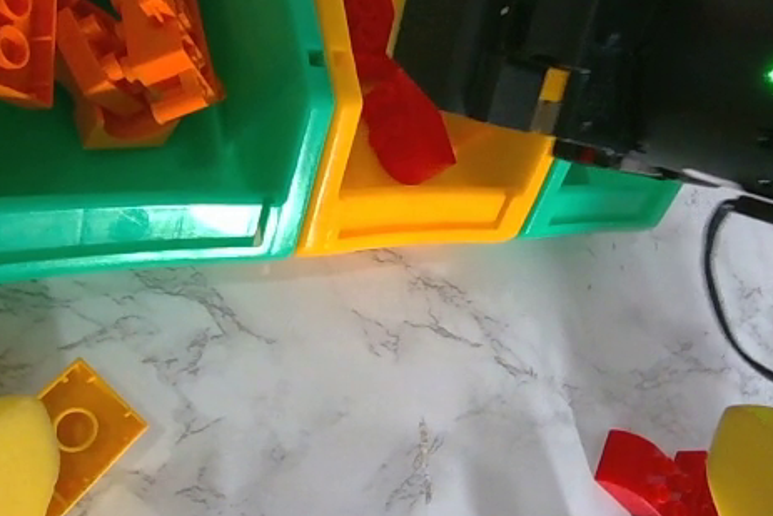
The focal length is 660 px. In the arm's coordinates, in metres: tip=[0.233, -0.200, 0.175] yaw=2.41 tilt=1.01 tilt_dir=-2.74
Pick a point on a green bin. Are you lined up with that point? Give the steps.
Green bin: at (7, 201)
Going straight down, the gripper lands at: (128, 451)
Offset right in the picture ≈ -0.049 m
Offset up in the picture ≈ 0.066 m
Picture right, in the arm's axes = (cos(yaw), sin(yaw)) = (cos(2.41), sin(2.41)) = (-0.744, 0.668)
Picture up, in the arm's axes = (-sin(yaw), cos(yaw)) = (-0.668, -0.744)
Move = offset right × picture right + offset up × picture up = -0.049 × (-0.744, 0.668) + 0.066 × (-0.668, -0.744) = (-0.008, -0.082) m
Goal = tip + move = (0.233, -0.200) + (-0.008, -0.082) = (0.225, -0.282) m
Distance to move = √((-0.008)² + (-0.082)²) = 0.082 m
Lined up (within 0.02 m)? 0.082 ≥ 0.02, so no
